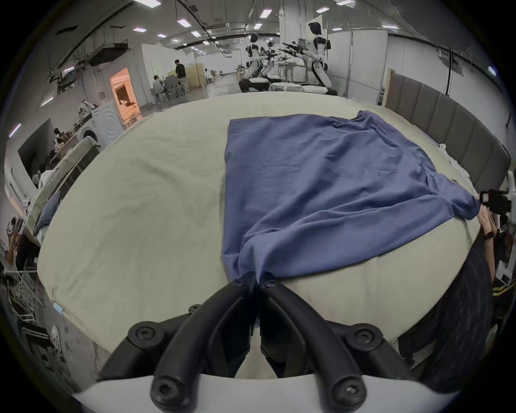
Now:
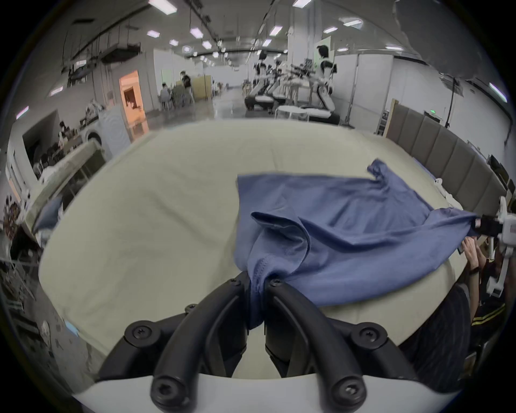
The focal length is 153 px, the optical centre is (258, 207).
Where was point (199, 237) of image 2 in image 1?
[182, 184]
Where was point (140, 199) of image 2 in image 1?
[128, 166]
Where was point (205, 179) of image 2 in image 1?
[194, 137]
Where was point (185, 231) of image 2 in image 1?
[168, 182]
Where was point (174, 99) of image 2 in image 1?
[167, 91]
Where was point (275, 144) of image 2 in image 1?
[269, 106]
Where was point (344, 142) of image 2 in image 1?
[342, 105]
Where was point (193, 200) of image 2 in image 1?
[180, 155]
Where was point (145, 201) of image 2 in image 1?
[133, 166]
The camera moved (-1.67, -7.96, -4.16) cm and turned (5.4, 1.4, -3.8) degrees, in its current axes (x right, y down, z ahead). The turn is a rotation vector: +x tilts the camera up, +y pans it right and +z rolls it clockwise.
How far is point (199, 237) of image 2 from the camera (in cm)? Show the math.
In image 1: (182, 184)
Lens distortion: too large to triangulate
Estimated depth ≈ 26.5 cm
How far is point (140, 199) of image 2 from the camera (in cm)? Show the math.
In image 1: (128, 166)
Lens distortion: too large to triangulate
Estimated depth ≈ 33.8 cm
